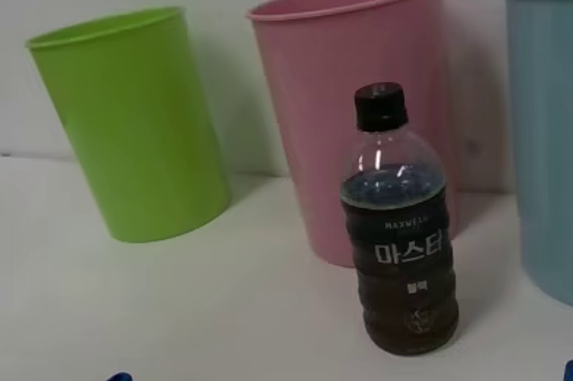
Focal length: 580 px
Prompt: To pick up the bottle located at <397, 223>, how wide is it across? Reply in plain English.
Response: The bottle located at <397, 223> is roughly 6.6 centimeters across.

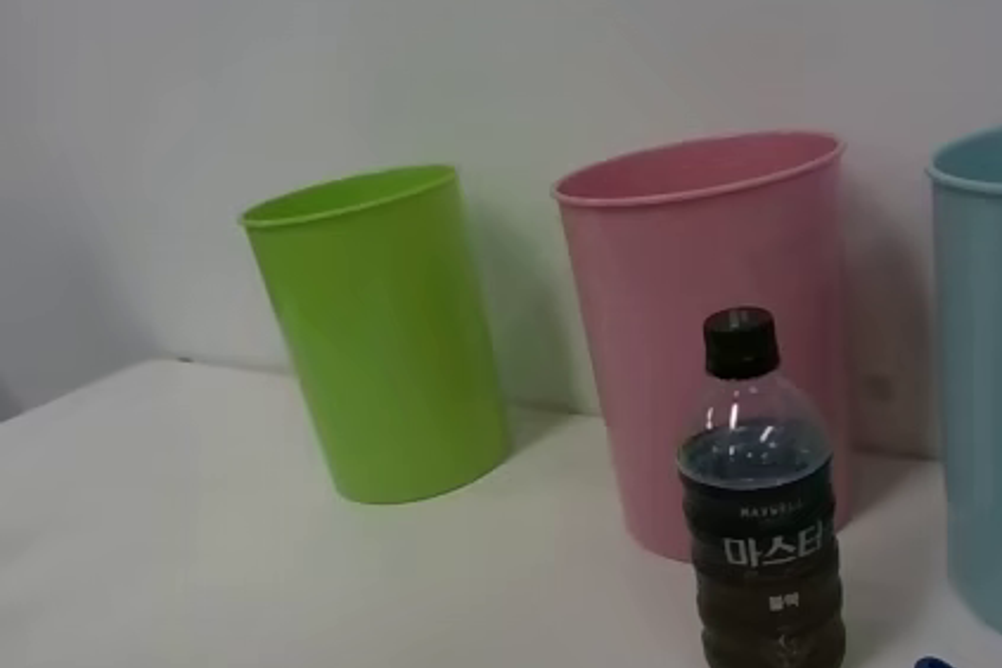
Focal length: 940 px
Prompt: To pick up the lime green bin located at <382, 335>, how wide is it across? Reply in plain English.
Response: The lime green bin located at <382, 335> is roughly 14.8 centimeters across.

